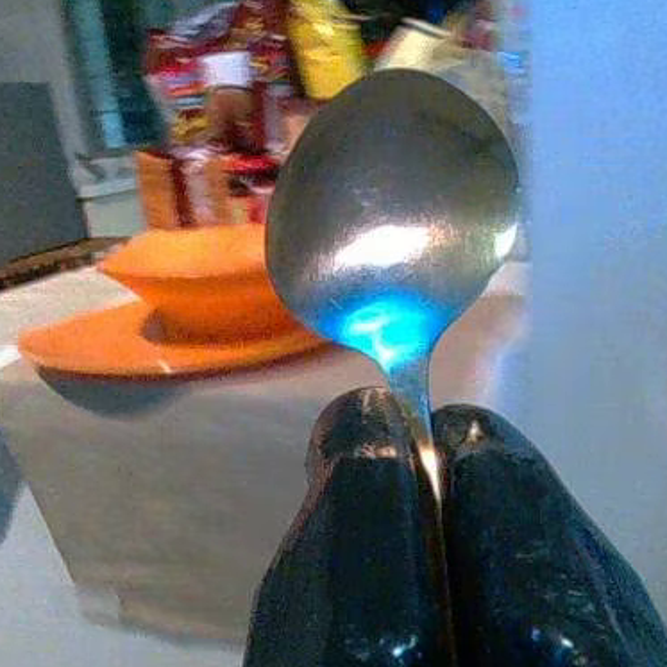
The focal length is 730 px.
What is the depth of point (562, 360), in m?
0.293
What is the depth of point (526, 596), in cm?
6.1
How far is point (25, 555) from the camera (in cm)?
51.5
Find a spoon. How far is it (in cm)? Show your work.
Pixel: (394, 206)
Edges: (267, 241), (473, 300)
Span in pixels = √((473 − 267)² + (300 − 241)²) = 214 px
Real span ≈ 3.6 cm
Depth = focal length × real span / span in pixels = 730 × 3.6 / 214 = 12.3 cm
